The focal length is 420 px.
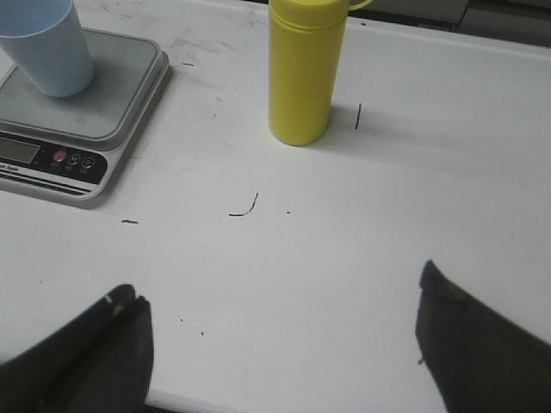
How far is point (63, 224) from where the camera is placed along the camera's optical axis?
15.55 inches

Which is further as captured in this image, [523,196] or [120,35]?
[120,35]

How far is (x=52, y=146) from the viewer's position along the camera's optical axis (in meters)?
0.418

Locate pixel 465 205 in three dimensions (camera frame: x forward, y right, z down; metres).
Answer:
(0.413, 0.186, 0.008)

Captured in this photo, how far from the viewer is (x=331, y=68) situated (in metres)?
0.371

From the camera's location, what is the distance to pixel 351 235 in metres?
0.394

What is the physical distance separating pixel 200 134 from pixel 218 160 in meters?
0.040

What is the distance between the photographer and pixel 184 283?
0.368 meters

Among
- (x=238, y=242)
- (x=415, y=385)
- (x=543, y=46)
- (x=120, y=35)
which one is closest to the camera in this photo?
(x=415, y=385)

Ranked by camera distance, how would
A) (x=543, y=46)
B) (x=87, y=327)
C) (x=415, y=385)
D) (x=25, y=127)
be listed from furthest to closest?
(x=543, y=46)
(x=25, y=127)
(x=415, y=385)
(x=87, y=327)

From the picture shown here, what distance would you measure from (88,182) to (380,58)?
0.362 m

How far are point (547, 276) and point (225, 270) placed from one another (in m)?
0.283

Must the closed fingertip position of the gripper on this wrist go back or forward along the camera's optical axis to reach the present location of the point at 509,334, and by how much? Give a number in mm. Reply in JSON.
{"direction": "back", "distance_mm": 35}

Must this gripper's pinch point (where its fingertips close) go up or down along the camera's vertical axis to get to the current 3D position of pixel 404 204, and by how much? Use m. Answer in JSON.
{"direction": "up", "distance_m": 0.024}

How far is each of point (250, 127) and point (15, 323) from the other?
281mm

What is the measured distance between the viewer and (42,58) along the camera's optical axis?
0.378 m

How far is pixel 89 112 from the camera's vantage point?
0.423 meters

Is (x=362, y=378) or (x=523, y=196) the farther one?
(x=523, y=196)

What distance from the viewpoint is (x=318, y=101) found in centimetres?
40.0

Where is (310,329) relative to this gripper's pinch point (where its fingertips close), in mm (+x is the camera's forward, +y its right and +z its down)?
(232, 28, 77)

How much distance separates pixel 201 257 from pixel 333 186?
147 millimetres

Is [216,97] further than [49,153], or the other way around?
[216,97]

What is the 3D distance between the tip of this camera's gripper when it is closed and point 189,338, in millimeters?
251

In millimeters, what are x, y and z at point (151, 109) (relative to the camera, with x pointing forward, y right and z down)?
(469, -134, -96)

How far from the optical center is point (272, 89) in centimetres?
40.4

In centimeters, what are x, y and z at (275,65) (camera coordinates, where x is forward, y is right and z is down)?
(37.3, 0.3, -11.5)

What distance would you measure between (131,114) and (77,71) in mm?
62
